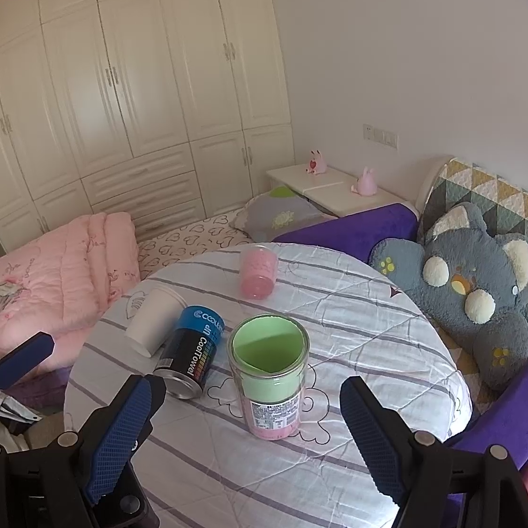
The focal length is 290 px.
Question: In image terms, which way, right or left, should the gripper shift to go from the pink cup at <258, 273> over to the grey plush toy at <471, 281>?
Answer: Right.

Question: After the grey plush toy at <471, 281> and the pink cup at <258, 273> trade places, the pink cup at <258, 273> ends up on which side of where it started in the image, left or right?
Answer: Right.

